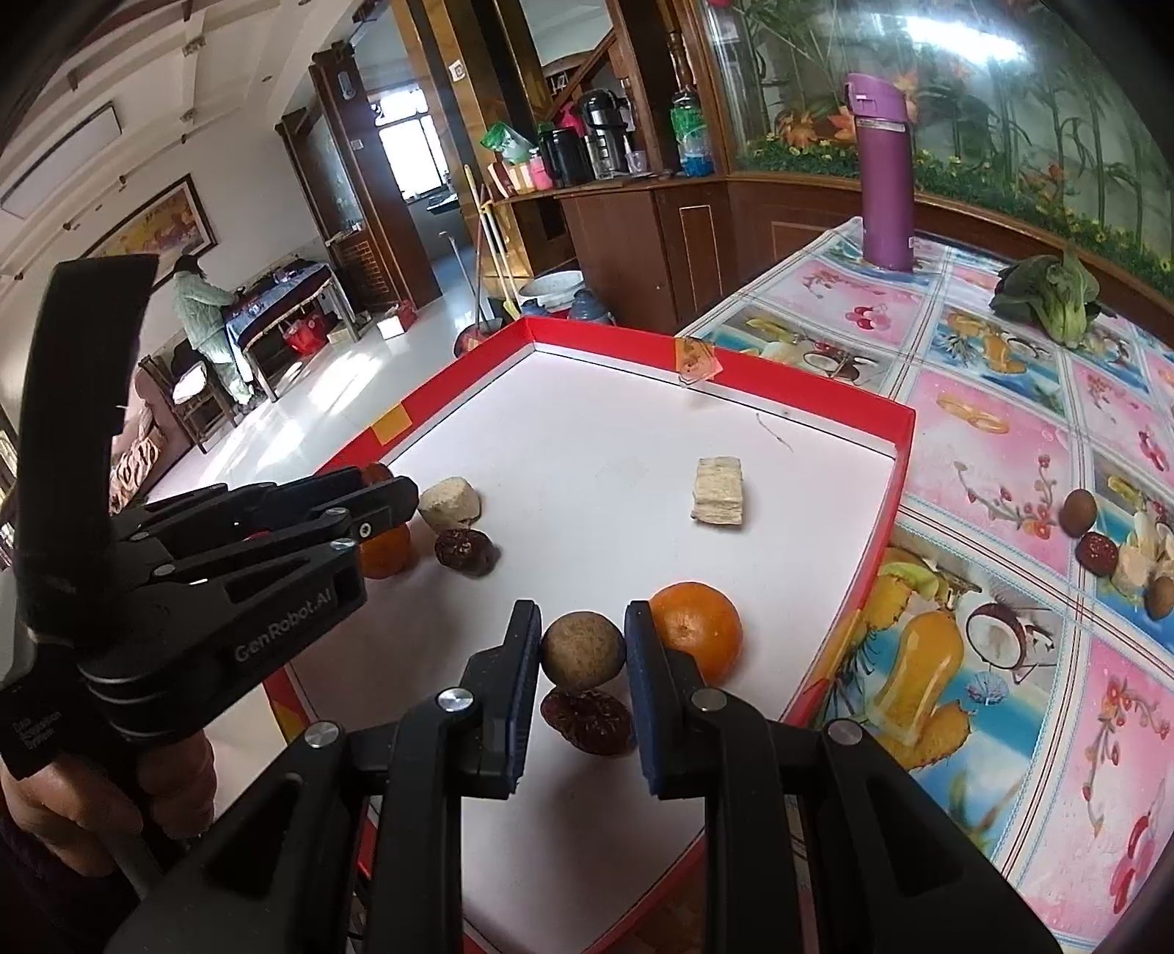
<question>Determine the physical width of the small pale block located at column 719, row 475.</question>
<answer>Roughly 1.8 cm</answer>
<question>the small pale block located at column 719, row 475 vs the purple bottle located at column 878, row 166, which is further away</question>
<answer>The purple bottle</answer>
